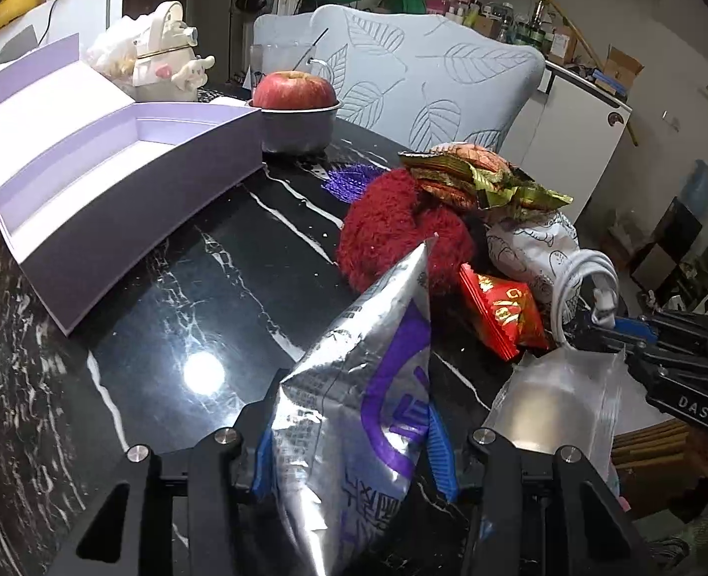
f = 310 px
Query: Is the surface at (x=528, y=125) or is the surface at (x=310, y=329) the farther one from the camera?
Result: The surface at (x=528, y=125).
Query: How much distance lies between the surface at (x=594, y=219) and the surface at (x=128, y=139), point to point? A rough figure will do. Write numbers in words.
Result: Two hundred seventy centimetres.
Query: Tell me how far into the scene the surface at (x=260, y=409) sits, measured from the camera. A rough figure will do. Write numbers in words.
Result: Nine centimetres.
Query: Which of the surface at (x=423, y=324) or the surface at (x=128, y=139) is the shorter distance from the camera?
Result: The surface at (x=423, y=324).
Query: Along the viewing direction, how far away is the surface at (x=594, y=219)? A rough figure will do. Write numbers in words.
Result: One hundred eighty-two centimetres.
